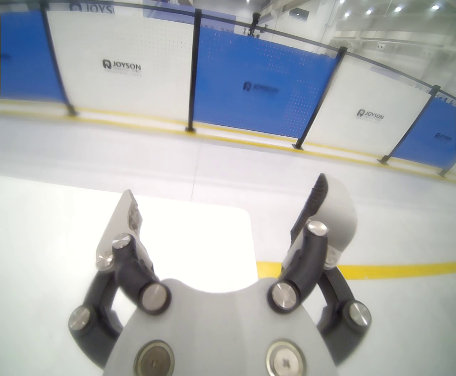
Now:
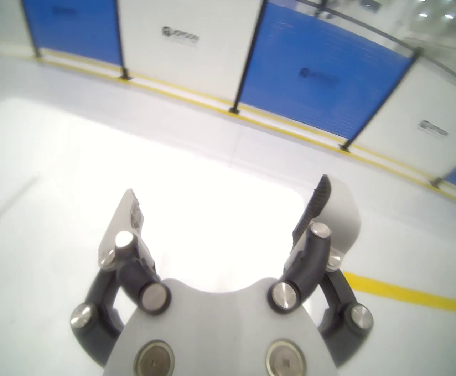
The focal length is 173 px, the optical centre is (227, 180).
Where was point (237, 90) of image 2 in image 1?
[189, 110]
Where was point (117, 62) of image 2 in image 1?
[61, 101]
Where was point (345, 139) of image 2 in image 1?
[296, 138]
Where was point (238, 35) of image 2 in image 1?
[179, 60]
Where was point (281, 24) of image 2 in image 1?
[217, 45]
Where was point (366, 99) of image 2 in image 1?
[306, 101]
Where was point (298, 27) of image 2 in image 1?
[232, 46]
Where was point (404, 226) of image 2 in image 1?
[364, 207]
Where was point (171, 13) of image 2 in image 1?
[109, 46]
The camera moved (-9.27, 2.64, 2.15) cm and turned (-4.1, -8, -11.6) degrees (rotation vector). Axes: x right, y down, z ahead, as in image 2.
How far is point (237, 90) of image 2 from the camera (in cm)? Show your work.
Match in image 1: (189, 110)
Lens distortion: small
Corrected for the turn = (189, 110) rotated by (4.1, 8, 11.6) degrees = (229, 92)
Parallax in x = 229 - 237 = -8 px, too small to triangulate
Depth: about 197.4 cm
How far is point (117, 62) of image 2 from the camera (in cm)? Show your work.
Match in image 1: (61, 101)
Lens distortion: too large to triangulate
Depth: about 204.6 cm
